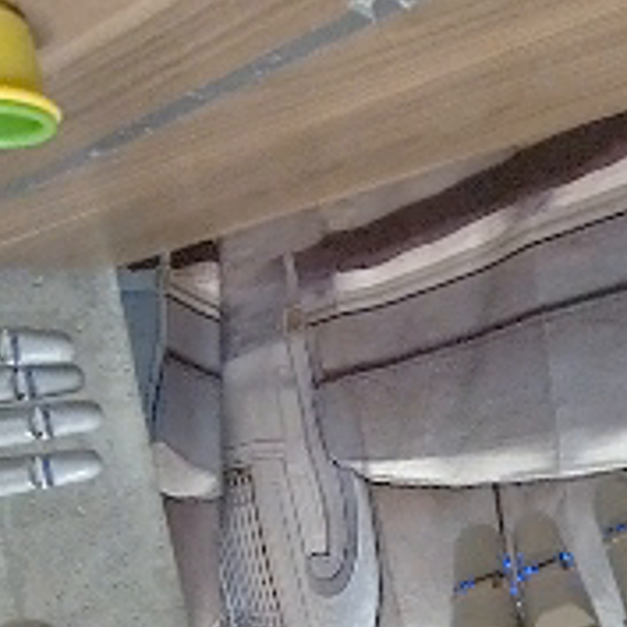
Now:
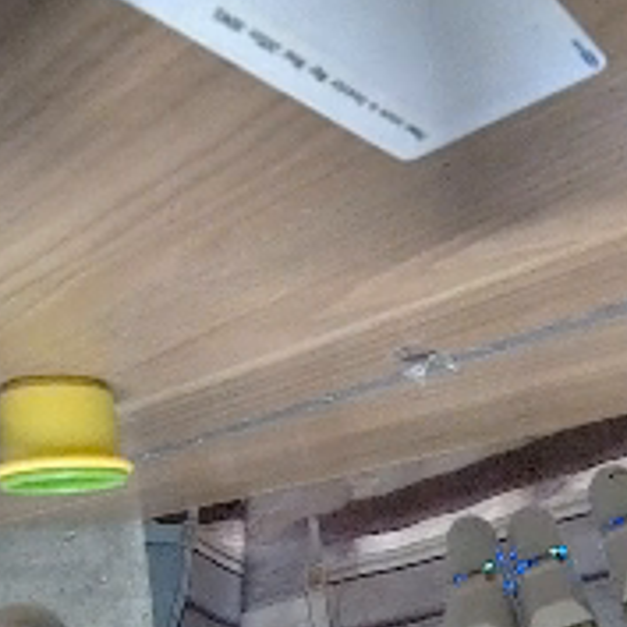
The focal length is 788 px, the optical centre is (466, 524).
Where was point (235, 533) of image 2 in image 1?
[209, 276]
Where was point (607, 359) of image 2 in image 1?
[581, 6]
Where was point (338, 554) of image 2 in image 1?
[316, 293]
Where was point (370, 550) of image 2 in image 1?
[348, 288]
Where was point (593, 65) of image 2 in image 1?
out of view
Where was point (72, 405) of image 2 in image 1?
out of view
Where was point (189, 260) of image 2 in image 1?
out of view
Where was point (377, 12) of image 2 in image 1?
out of view
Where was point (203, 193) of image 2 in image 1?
out of view
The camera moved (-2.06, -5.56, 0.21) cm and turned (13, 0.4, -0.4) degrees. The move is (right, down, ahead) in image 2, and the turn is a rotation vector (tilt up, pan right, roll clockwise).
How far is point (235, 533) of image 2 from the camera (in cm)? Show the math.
In image 1: (209, 276)
Lens distortion: small, but non-square pixels can throw off triangulation
Depth by eye ≈ 82.5 cm
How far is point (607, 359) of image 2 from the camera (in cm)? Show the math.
In image 1: (581, 6)
Lens distortion: small, but non-square pixels can throw off triangulation
Depth by eye ≈ 41.2 cm
